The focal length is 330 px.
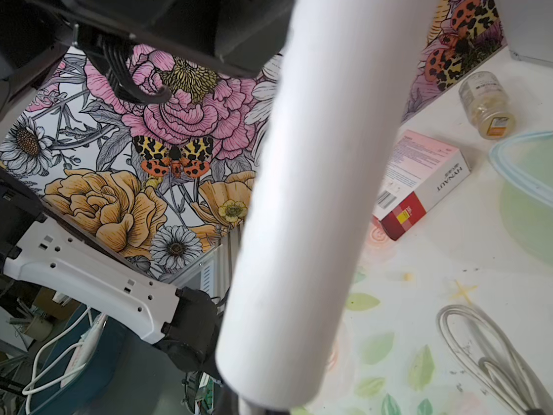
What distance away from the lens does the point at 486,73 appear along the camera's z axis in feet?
1.594

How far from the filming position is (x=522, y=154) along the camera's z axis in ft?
1.414

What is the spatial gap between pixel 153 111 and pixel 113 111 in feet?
0.226

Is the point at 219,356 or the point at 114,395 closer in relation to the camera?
the point at 219,356

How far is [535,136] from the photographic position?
433mm

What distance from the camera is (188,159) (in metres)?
0.635

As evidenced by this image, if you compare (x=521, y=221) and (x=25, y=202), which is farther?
(x=521, y=221)

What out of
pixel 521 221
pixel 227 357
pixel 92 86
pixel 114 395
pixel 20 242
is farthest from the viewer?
pixel 114 395

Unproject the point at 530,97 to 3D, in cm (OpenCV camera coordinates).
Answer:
(33.7, -13.7, 47.2)

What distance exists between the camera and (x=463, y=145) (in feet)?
1.615

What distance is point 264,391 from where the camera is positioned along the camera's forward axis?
2.75 inches

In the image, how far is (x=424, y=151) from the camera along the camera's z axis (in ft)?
1.541

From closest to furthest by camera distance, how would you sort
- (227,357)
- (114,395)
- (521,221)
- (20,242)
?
(227,357)
(20,242)
(521,221)
(114,395)

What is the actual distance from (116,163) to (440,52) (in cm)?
62.6

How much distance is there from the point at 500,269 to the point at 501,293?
2.5 cm

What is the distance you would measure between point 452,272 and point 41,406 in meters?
0.760

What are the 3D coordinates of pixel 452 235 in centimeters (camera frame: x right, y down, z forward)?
(21.2, 3.2, 42.4)

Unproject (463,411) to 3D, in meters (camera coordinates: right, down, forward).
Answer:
(0.167, 0.171, 0.318)

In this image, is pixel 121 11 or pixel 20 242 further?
pixel 20 242

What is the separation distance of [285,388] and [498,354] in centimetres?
34.2

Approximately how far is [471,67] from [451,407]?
0.548m

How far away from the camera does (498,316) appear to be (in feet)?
1.132

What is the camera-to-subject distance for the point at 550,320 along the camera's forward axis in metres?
0.321
